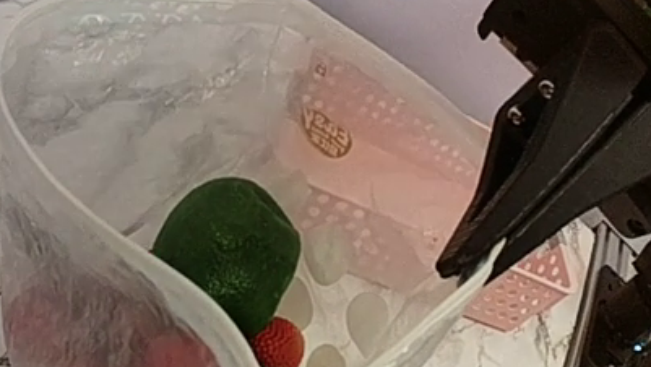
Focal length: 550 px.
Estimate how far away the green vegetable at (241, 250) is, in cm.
23.7
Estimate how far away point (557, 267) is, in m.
0.449
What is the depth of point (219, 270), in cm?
22.4
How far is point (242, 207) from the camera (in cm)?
23.2
